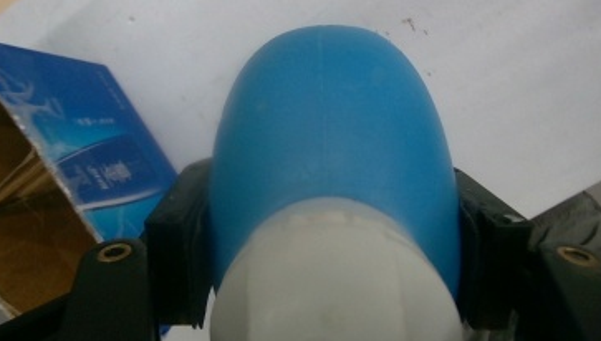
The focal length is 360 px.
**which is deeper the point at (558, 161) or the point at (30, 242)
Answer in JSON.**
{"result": "point at (558, 161)"}

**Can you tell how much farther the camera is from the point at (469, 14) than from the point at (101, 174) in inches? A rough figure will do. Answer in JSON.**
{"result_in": 3}

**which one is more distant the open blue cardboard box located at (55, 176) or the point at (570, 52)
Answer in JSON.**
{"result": "point at (570, 52)"}

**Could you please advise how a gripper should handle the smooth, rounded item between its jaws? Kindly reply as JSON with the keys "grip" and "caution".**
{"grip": "Hold it evenly from both sides with gentle, steady pressure", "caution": "Its smooth, curved surface could slip, so avoid sudden movements and squeezing too hard"}

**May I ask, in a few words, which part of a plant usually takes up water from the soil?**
The roots

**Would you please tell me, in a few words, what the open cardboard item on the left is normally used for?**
Holding and packaging things

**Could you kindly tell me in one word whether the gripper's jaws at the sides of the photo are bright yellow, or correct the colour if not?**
Black

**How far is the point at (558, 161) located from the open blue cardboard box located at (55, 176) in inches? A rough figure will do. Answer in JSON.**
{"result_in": 18}

